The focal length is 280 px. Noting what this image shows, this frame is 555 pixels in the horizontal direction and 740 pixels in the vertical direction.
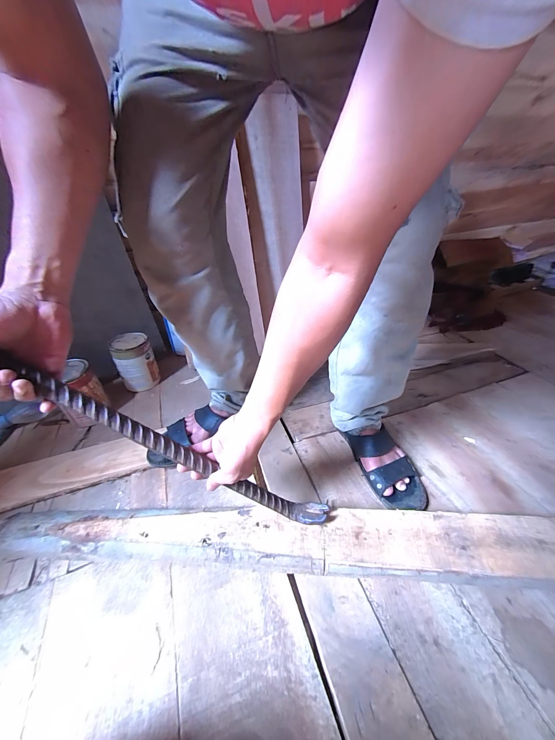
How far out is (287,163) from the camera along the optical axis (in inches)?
31.85

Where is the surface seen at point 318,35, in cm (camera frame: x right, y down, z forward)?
(4.6, -37.8, 31.1)

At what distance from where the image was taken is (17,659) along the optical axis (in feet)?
1.22

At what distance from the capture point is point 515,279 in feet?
4.48

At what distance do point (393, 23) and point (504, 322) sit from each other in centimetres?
128.9

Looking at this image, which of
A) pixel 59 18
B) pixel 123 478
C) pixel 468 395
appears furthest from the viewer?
pixel 468 395

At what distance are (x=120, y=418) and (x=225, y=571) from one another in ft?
0.97

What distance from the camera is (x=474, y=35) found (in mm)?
123

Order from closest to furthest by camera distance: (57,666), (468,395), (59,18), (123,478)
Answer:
(59,18) < (57,666) < (123,478) < (468,395)

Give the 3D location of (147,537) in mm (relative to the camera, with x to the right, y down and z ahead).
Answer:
(-209, 270, 443)

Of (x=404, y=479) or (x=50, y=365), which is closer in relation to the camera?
(x=50, y=365)

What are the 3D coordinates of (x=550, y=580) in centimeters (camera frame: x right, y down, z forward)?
(37.4, 28.8, 37.7)

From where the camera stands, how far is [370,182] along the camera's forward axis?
173 mm

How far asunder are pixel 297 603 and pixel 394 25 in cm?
57.8

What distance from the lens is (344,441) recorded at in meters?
0.64

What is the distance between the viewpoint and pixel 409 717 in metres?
0.32

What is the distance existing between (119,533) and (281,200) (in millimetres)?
913

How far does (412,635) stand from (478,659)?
0.259 ft

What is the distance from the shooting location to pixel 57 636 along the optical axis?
389 millimetres

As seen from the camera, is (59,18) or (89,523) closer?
(59,18)

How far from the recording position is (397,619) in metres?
0.39

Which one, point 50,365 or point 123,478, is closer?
point 50,365

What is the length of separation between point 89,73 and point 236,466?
0.45m
